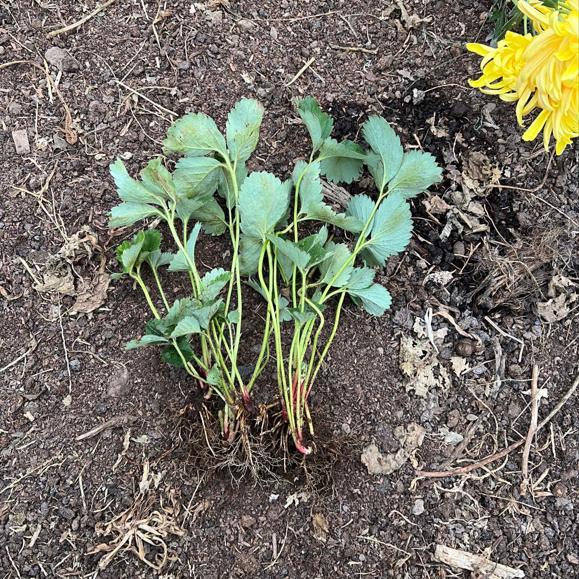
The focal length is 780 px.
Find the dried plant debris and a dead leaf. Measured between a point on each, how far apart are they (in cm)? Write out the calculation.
Dried plant debris: pixel (142, 526), depth ≈ 61.1 cm
Dead leaf: pixel (397, 457), depth ≈ 63.7 cm
Offset in the image plane ≈ 20.9 cm
Depth offset = 63.7 - 61.1 = 2.6 cm
Total distance = √(offset in the image plane² + depth offset²) = √(20.9² + 2.6²) = 21.1 cm
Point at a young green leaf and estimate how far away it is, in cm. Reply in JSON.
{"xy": [383, 150], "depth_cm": 61.3}
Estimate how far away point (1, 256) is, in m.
0.646
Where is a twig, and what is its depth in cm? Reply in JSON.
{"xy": [531, 430], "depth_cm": 64.8}
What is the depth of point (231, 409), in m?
0.611
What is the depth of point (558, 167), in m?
0.679
